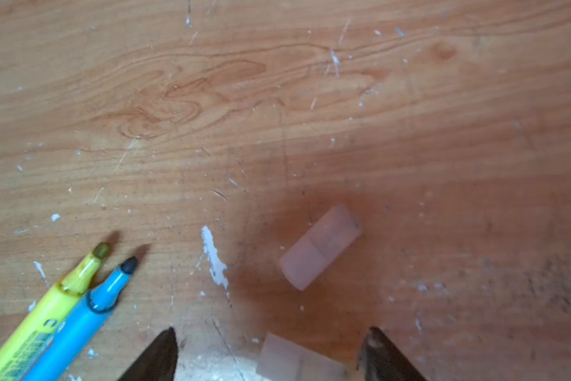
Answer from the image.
1. Would telling the robot to swing its gripper leftward in the camera frame send it toward it or away from it, with respect to the blue pen at x=96, y=305?
toward it
2. Would the yellow pen at x=27, y=343 be in the half of this photo touching the neighbouring image if the neighbour went on the right?
no
3. To shove the yellow pen at x=27, y=343 toward the middle of the image, which side of it do you press on, right or left?
left
